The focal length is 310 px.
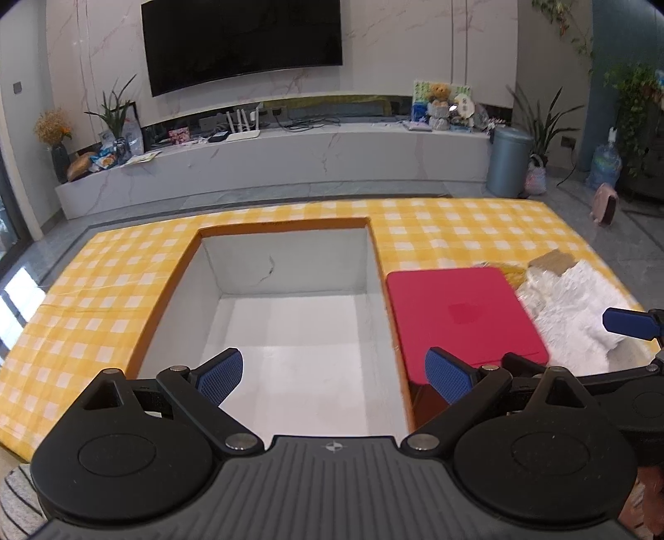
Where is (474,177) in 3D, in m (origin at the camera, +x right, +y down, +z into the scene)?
(0.883, -0.623, 1.733)

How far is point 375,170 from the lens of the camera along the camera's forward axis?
68.14 inches

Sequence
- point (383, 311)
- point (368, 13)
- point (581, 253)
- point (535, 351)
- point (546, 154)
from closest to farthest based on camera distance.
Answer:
point (535, 351) → point (383, 311) → point (581, 253) → point (368, 13) → point (546, 154)

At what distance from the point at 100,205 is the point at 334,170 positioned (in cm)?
172.5

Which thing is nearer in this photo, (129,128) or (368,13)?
(368,13)

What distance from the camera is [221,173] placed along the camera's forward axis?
170.5cm

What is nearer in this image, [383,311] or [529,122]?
[383,311]

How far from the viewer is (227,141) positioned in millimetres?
1598

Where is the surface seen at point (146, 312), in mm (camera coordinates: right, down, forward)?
(-280, 54, 401)

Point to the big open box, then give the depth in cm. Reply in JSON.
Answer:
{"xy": [291, 332], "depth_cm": 37.3}

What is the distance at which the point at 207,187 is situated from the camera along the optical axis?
175.2cm

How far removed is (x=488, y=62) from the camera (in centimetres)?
146.1

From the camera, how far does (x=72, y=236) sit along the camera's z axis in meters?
1.582

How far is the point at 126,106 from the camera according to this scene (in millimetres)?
1489

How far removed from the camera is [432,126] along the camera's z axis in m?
1.657

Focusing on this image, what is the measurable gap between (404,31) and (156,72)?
5.055 ft

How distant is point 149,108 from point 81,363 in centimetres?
201.6

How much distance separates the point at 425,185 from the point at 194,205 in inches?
53.70
